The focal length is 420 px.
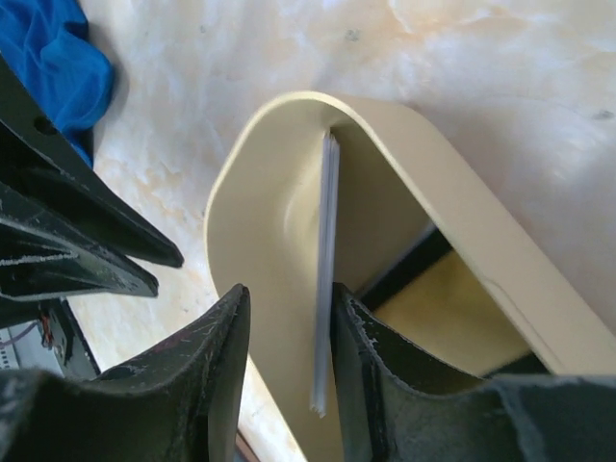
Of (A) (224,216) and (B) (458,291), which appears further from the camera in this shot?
(A) (224,216)

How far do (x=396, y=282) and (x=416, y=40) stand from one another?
3.24 inches

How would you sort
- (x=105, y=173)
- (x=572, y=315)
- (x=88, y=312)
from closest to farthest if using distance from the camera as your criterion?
(x=572, y=315) < (x=105, y=173) < (x=88, y=312)

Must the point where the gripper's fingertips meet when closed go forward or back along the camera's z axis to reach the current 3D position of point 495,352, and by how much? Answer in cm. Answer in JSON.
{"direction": "back", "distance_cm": 2.0}

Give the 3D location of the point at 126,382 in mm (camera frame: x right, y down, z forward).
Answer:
(-28, 24, 64)

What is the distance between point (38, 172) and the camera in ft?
0.577

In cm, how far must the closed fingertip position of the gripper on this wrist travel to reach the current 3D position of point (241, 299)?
2.9

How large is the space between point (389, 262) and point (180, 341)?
0.084m

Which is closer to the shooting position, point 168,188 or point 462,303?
point 462,303

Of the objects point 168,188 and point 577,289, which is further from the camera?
point 168,188

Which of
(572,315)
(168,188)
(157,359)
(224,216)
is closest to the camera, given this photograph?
(157,359)

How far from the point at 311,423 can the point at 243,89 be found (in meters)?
0.151

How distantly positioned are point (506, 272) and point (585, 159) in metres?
0.042

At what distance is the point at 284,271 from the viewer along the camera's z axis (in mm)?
186

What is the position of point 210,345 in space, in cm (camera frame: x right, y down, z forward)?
(-2.1, 2.4, 8.8)

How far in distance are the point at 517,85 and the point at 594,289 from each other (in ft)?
0.198

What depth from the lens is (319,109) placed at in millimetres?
130

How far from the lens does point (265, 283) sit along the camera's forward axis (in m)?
0.180

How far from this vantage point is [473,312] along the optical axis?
134 millimetres

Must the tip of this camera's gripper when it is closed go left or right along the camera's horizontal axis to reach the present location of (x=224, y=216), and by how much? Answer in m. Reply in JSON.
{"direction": "left", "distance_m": 0.027}

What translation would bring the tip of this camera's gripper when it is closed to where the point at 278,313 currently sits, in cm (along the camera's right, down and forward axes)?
(-0.6, 1.3, 2.7)

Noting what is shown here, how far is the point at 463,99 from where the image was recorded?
0.130 meters

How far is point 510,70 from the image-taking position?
0.119 m

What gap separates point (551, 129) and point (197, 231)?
0.196 meters

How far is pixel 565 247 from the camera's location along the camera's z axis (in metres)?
0.117

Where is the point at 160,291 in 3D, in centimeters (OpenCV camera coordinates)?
(-11.1, 4.5, 30.9)

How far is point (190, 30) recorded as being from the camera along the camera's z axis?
22.4 cm
